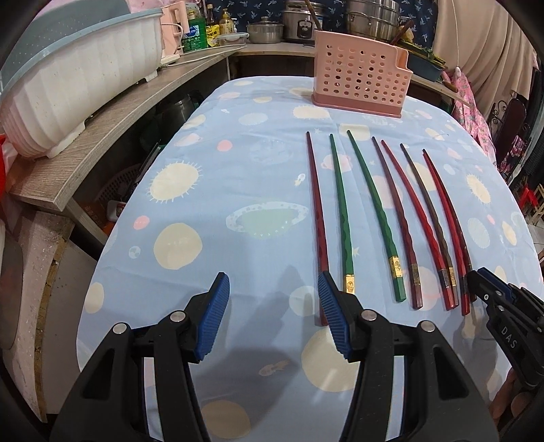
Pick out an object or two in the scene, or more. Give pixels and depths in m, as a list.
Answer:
- pink perforated plastic utensil holder (360, 85): 0.287 m
- light-blue planet-print tablecloth (238, 163): 0.235 m

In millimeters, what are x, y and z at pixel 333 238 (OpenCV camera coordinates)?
(53, 16, 176)

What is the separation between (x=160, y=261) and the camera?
0.164m

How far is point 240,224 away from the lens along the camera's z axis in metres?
0.186

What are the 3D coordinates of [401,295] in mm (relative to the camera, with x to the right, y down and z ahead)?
(103, 60, 138)

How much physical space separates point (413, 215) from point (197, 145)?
282mm

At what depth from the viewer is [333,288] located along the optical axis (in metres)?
0.099

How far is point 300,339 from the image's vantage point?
0.423ft

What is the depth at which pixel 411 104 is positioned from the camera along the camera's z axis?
1.266ft

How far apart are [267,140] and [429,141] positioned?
291 mm

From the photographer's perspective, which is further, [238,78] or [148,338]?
[238,78]

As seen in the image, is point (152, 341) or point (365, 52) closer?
point (152, 341)

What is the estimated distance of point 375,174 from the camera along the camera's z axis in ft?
0.728

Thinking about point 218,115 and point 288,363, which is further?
point 218,115

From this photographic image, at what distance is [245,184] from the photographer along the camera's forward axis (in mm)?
214

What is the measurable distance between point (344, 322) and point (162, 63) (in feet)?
2.333

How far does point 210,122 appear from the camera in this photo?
11.80 inches
